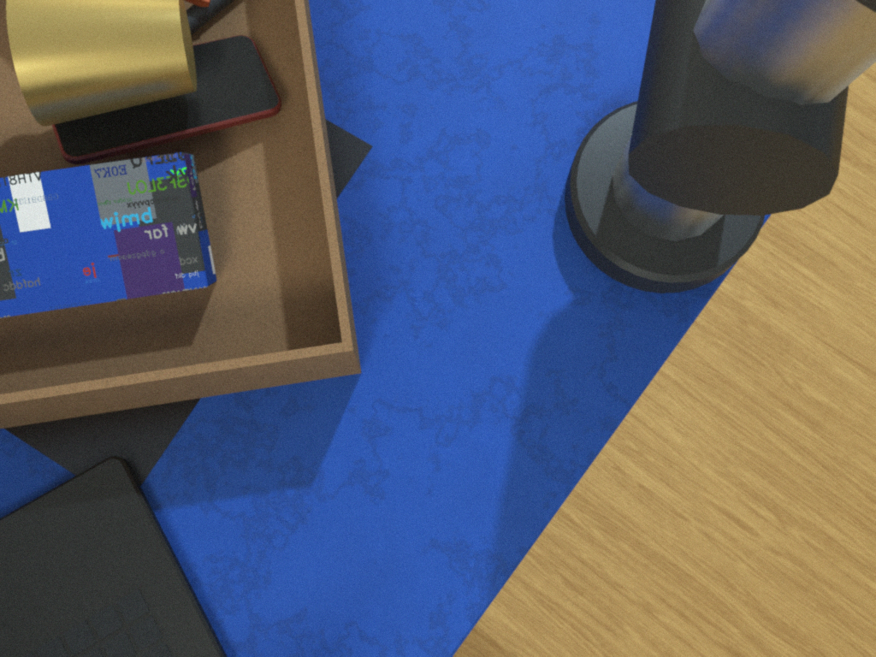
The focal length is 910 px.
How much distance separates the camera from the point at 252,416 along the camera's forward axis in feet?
2.074

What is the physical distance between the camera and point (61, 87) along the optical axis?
1.876 ft

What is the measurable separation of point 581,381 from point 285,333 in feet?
0.698

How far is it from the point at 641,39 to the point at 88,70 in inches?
16.03

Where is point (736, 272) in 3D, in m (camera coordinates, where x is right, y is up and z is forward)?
(0.465, 0.087, 1.407)

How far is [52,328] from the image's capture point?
25.27 inches

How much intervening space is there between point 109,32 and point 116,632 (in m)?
0.383

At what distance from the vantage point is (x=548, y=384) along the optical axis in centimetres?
64.0

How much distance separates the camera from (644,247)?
24.75 inches

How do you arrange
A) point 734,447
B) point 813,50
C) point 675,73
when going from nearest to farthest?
point 813,50, point 675,73, point 734,447

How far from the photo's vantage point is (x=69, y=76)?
569 millimetres

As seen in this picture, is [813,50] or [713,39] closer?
[813,50]

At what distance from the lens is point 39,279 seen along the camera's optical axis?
606mm

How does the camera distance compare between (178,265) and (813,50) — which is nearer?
(813,50)

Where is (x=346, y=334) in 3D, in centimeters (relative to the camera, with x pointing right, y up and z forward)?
(-5.7, -0.4, 57.0)

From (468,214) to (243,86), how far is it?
0.626ft

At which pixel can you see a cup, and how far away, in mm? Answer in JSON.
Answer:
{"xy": [98, 55], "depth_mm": 568}

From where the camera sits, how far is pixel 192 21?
68.5 cm
